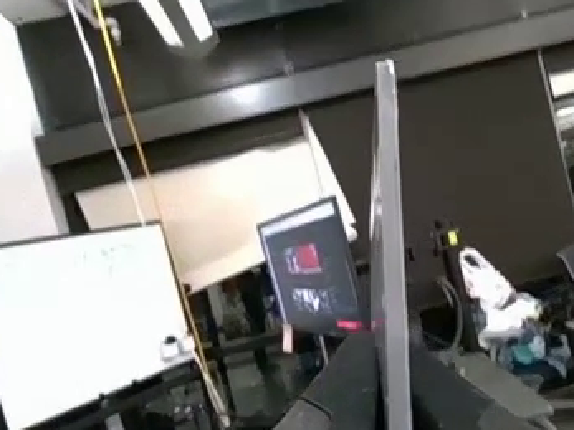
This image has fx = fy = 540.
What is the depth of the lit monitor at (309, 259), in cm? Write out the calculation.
Real span ~ 30.5 cm
Edge pixels: (295, 210), (331, 334)
Span in the image = sqrt((331 - 295)**2 + (334 - 210)**2) = 129 px
Distance from the camera = focal length * real span / span in the image = 540 * 30.5 / 129 = 127.7 cm
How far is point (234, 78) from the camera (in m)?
3.220
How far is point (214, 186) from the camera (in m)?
3.224
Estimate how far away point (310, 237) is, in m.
1.241
